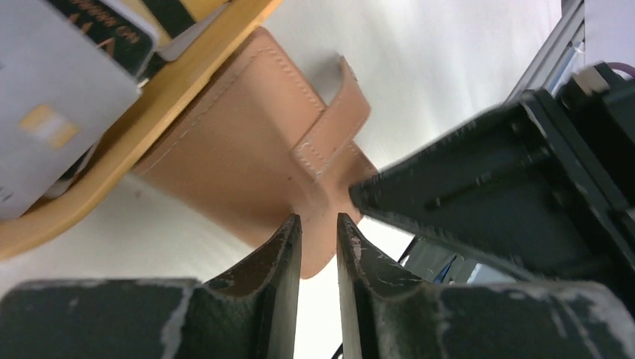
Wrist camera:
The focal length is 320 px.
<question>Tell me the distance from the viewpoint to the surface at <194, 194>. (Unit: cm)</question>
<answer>12.5 centimeters</answer>
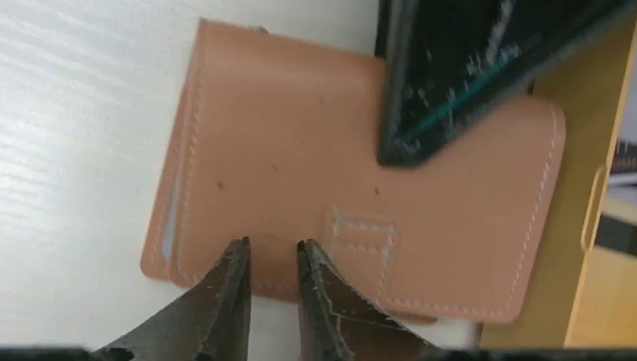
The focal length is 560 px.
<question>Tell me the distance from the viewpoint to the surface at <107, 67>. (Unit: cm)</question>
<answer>15.4 centimeters</answer>
